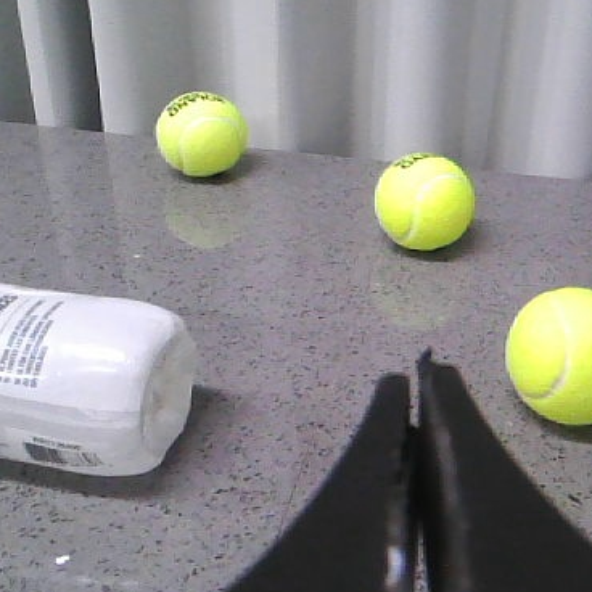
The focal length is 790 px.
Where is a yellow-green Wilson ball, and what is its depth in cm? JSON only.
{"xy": [576, 351], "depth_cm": 36.5}
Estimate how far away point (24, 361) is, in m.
0.321
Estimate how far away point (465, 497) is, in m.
0.079
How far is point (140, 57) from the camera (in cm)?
68.7
